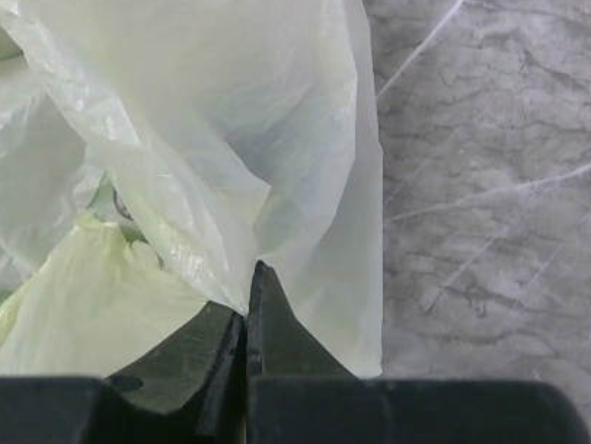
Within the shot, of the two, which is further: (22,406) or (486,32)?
(486,32)

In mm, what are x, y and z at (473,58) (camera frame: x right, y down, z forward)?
(73, -67, 237)

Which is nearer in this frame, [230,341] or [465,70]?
[230,341]

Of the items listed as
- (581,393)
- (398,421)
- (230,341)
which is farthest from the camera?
(581,393)

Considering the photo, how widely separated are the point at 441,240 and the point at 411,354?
0.162ft

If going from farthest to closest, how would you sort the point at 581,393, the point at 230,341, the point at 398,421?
1. the point at 581,393
2. the point at 230,341
3. the point at 398,421

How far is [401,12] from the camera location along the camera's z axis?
244mm

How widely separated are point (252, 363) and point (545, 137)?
0.614ft

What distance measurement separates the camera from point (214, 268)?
127 mm

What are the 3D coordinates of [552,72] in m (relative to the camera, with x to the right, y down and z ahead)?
(0.103, -0.060, 0.230)

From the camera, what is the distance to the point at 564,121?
229 millimetres

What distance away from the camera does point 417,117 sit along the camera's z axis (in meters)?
0.24

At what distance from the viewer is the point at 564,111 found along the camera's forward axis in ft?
0.75

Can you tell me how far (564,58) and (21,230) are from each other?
0.25 m

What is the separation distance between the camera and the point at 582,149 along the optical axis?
0.746 ft

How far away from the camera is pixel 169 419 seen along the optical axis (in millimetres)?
42

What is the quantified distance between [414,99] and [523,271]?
0.08m

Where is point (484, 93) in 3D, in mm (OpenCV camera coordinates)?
(77, -53, 236)

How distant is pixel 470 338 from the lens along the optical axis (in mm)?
237

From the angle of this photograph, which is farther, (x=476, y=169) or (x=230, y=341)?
(x=476, y=169)

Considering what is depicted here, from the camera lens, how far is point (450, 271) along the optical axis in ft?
0.78

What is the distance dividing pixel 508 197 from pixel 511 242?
0.02 m

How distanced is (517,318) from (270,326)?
0.16 metres
